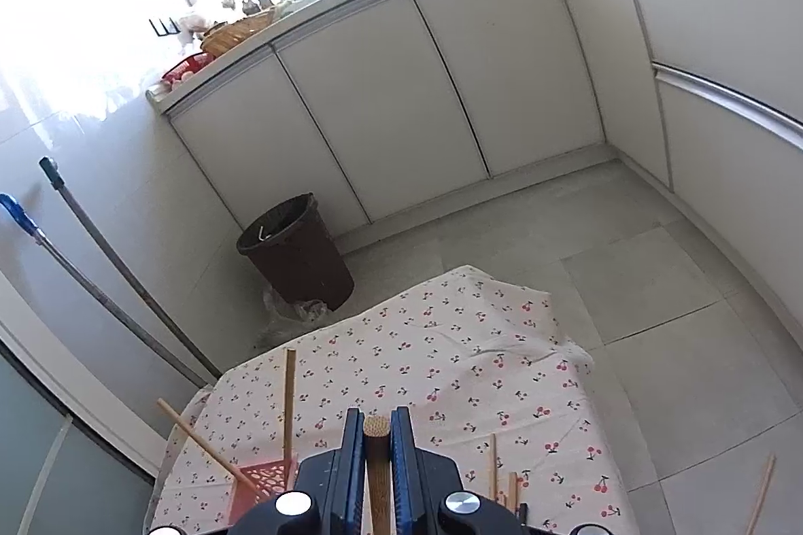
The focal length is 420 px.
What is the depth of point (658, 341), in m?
0.665
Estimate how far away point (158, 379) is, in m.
0.817
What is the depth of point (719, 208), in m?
0.609
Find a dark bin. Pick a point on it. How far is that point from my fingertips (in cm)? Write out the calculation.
Where the fingertips would meet: at (381, 435), depth ≈ 12.9 cm
Dark bin: at (289, 243), depth ≈ 105.9 cm
Ahead = object depth - fingertip depth = 105.9 - 12.9 = 93.0 cm
Right of the fingertips ≈ -23.2 cm
Down from the fingertips ≈ -23.4 cm
Distance = sqrt(ahead^2 + right^2 + down^2) = sqrt(93.0^2 + (-23.2)^2 + (-23.4)^2) = 98.7 cm
